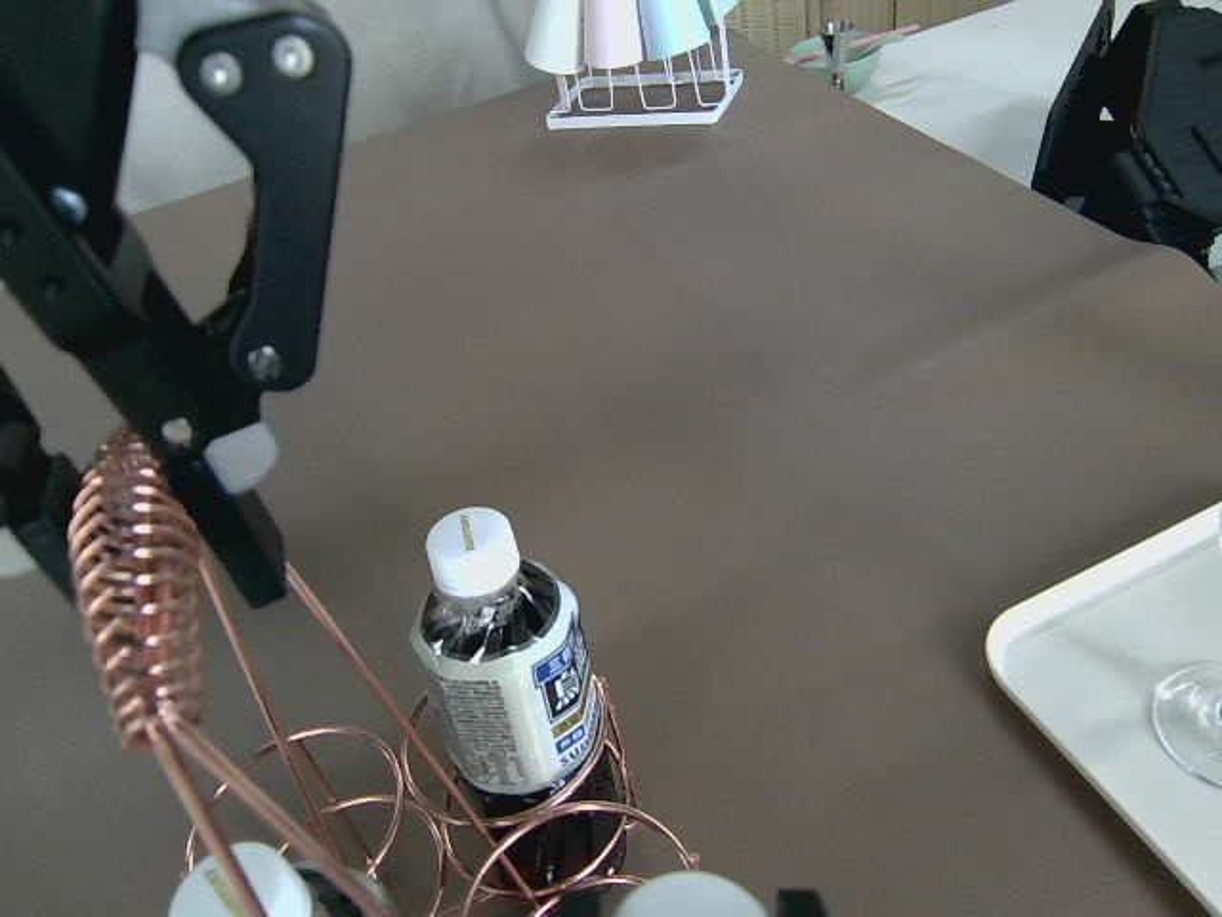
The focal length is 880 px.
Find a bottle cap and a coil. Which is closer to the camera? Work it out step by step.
Bottle cap: pixel (472, 545), depth ≈ 30.1 cm
Coil: pixel (134, 539), depth ≈ 15.1 cm
Compare the depths: 15.1 < 30.1
Closer: coil
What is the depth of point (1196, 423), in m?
0.560
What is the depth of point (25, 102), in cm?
13.6
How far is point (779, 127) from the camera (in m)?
1.004
